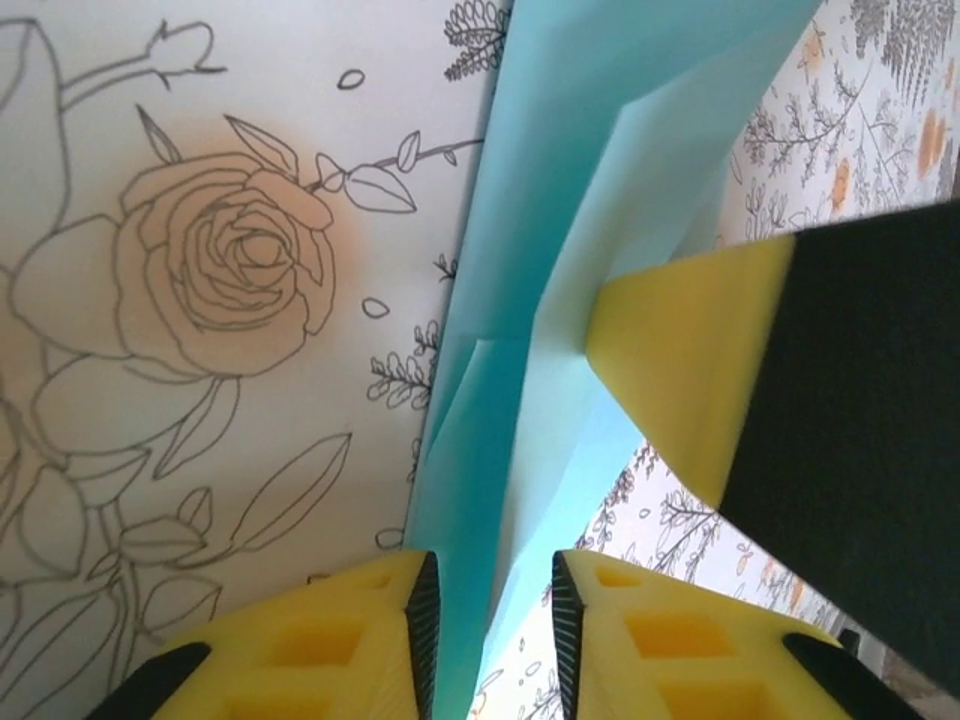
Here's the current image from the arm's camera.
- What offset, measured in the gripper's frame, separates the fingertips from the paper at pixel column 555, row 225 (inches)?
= right 0.4, up 1.9 and forward 1.4
